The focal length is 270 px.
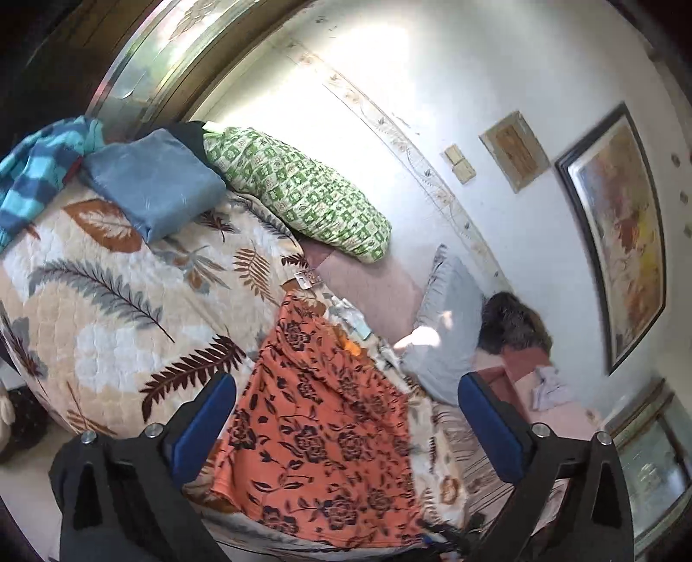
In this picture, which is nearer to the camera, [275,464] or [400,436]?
[275,464]

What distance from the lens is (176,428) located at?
6.5cm

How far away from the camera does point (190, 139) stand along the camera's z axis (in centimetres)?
52.1

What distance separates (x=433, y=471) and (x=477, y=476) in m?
0.230

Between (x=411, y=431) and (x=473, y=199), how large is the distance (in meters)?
0.973

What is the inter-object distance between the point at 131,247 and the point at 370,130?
98.7cm

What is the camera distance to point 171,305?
340mm

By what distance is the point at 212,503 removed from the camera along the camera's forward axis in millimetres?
214

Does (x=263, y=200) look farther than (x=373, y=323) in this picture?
No

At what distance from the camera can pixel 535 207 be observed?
987 millimetres

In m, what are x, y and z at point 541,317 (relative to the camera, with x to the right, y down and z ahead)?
(1.131, 0.113, 1.221)

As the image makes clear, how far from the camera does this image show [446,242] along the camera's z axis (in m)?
1.130

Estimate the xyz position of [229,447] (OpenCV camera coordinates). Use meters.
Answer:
(-0.147, 0.191, 0.277)

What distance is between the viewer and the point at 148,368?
0.256m

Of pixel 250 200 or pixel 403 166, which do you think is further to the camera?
pixel 403 166

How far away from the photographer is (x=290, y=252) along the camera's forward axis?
774mm

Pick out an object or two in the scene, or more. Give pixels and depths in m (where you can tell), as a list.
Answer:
- grey pillow (450, 320): 0.954 m
- folded blue blanket (152, 182): 0.355 m
- green patterned pillow (299, 195): 0.707 m
- striped blue cloth (35, 173)

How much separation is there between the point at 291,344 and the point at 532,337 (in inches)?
44.00
